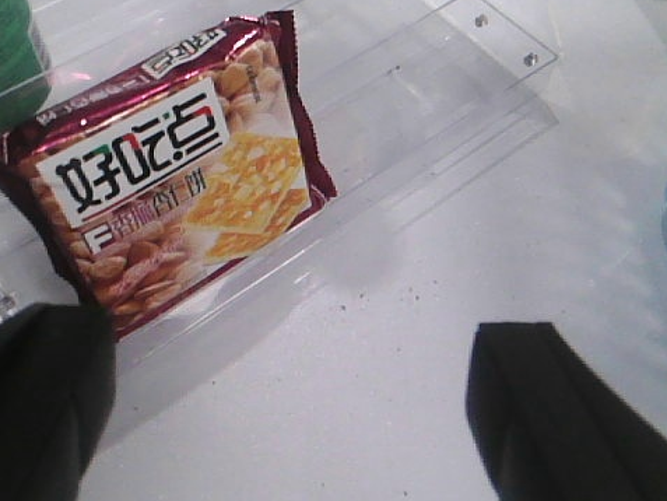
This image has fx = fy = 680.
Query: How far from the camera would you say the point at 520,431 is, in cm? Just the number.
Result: 9.0
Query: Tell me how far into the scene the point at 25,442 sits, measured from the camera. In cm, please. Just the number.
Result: 8.0
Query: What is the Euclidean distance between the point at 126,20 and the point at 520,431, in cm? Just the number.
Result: 45.2
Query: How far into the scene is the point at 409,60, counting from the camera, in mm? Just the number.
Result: 466
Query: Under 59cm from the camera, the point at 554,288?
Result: yes
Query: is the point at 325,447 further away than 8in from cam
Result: yes
